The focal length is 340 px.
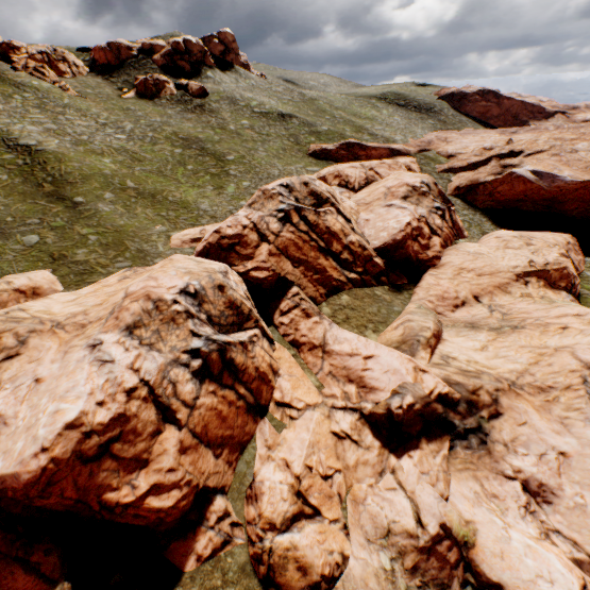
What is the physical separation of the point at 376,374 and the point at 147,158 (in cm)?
3818

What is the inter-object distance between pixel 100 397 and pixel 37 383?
473cm

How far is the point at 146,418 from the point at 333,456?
10254 millimetres

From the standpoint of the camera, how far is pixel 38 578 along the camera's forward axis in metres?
12.7

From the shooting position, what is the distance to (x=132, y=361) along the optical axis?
16.2 m

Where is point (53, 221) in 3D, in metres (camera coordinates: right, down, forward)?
(-21.57, -6.60, 29.43)

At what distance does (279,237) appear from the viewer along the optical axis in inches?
1112

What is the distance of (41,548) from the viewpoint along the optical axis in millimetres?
13201

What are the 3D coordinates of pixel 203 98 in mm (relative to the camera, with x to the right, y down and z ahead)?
(-16236, -34969, 58075)

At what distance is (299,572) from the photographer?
15536 millimetres

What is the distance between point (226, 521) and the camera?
16617 millimetres

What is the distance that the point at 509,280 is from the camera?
105ft

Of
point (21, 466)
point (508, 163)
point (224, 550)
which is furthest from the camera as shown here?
point (508, 163)

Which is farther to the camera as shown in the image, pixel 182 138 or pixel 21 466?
pixel 182 138

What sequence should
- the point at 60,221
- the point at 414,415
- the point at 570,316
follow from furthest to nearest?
the point at 60,221 → the point at 570,316 → the point at 414,415

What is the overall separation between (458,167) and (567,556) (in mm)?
50652

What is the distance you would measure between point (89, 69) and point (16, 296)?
61482 mm

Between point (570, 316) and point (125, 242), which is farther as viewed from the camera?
point (125, 242)

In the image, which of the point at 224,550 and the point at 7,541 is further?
the point at 224,550

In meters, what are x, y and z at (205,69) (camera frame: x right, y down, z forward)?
(-17.36, -43.85, 63.29)

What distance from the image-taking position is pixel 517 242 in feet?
118

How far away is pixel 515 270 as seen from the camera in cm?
3252

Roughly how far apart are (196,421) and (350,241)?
20906 millimetres
